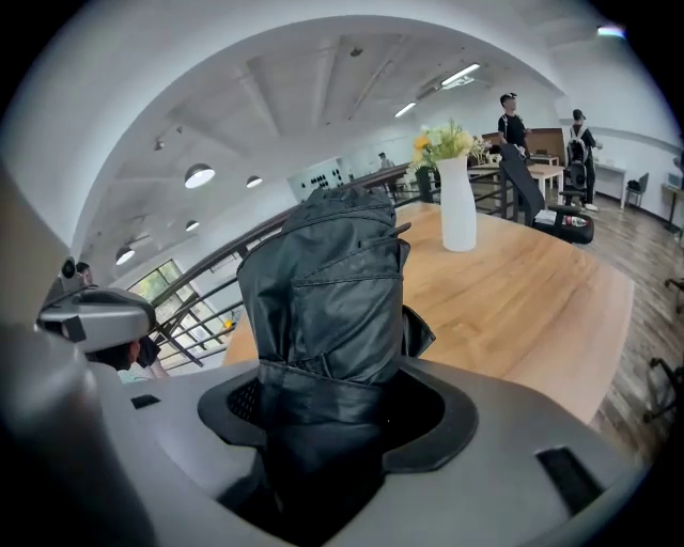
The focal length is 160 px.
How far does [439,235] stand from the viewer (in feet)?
1.616

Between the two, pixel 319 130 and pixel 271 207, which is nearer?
pixel 319 130

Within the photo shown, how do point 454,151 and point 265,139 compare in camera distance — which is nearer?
point 454,151

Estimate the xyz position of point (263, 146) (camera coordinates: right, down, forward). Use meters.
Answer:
(-2.561, -4.239, 4.273)

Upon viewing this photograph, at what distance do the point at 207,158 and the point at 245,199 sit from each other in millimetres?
2201

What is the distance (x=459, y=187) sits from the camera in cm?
30.0

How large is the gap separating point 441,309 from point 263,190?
22.316ft

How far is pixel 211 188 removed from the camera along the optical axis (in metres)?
4.387

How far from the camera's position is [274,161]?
15.830ft

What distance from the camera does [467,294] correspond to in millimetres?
274

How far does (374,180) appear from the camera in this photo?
881 millimetres

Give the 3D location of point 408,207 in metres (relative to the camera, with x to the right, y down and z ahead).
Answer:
(0.403, -0.389, 0.871)

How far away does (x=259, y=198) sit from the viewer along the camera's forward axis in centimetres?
550.7

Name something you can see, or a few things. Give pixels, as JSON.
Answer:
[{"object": "umbrella", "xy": [326, 290]}]

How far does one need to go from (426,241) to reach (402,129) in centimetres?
759.7

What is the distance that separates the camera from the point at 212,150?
292.9cm

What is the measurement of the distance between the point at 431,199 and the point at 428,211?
399 mm

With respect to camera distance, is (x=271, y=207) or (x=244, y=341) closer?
(x=244, y=341)
